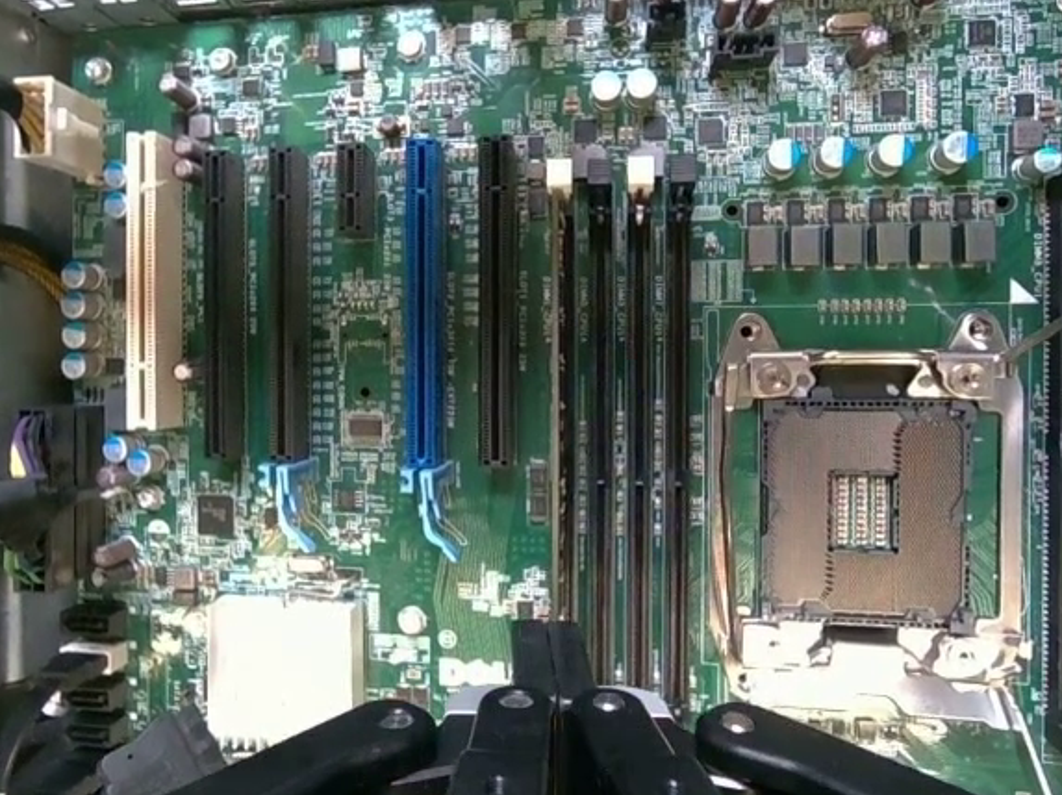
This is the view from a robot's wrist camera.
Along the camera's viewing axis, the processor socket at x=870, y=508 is 7.5 inches out.
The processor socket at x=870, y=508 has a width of 1.9 inches.
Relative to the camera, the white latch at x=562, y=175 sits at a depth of 7.3 inches.
